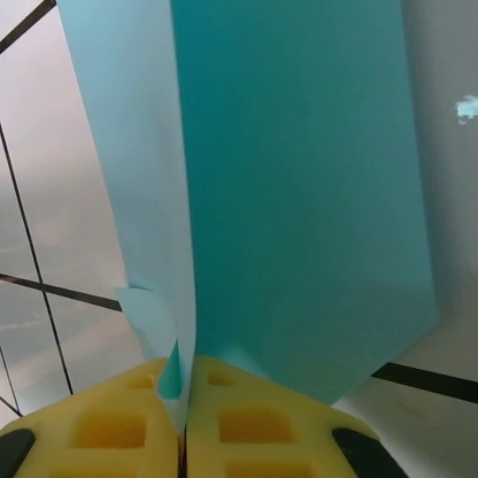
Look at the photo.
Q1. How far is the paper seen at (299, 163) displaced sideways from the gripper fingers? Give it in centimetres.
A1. right: 2.2

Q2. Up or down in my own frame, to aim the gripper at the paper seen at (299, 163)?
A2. up

